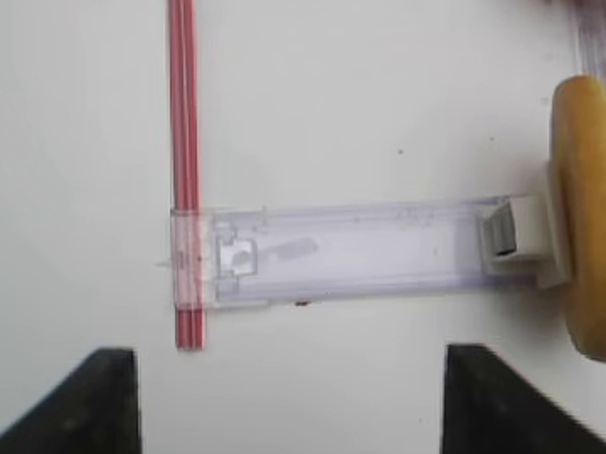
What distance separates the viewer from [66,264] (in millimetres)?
323

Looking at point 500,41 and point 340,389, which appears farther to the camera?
point 500,41

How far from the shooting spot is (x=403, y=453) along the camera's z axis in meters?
0.314

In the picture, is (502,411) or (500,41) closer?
(502,411)

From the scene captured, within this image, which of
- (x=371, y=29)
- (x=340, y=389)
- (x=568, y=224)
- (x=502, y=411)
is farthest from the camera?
(x=371, y=29)

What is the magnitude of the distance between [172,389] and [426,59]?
16.6cm

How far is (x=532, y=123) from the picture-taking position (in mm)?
334

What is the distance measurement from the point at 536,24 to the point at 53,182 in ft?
0.678

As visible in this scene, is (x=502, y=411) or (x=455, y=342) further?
(x=455, y=342)

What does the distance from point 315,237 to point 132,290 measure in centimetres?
7.5

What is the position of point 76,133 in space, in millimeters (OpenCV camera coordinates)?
(-91, -38, 331)

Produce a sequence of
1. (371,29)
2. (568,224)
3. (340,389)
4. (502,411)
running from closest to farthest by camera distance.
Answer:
(502,411) → (568,224) → (340,389) → (371,29)

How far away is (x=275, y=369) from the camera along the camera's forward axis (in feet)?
1.043

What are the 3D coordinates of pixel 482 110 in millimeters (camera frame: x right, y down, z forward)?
(72, -47, 335)

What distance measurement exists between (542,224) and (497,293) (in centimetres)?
5.2

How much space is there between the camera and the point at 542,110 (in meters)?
0.335

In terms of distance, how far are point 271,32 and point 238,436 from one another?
0.531ft

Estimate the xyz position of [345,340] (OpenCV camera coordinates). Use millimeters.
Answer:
(17, 44, 320)

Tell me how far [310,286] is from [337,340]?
0.023 metres

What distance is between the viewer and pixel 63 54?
0.336m

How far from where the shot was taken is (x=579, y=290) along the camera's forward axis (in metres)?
0.248

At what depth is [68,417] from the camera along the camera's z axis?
9.3 centimetres

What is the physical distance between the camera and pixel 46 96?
13.12 inches
